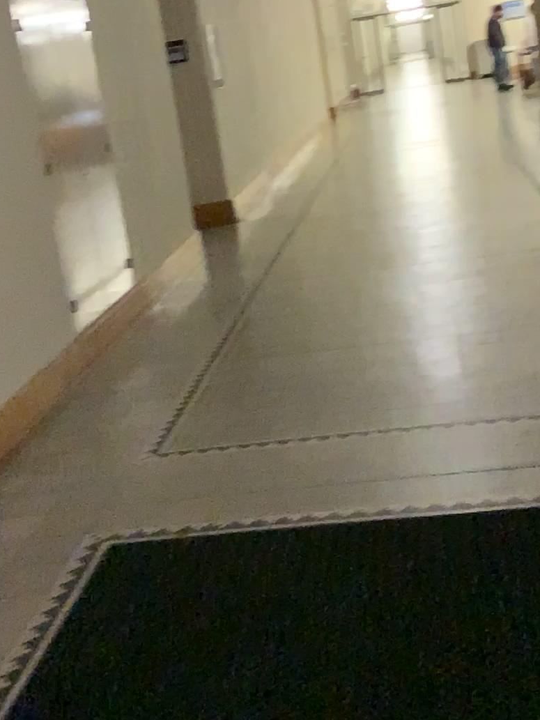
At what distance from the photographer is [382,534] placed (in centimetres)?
340

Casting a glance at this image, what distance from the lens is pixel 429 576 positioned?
3.10 metres

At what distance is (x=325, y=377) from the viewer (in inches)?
195

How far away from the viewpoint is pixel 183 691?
108 inches

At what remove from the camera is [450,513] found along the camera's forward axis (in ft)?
11.4

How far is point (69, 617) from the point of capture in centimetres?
316

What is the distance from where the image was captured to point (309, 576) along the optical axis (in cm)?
321

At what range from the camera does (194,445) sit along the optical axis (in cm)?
438
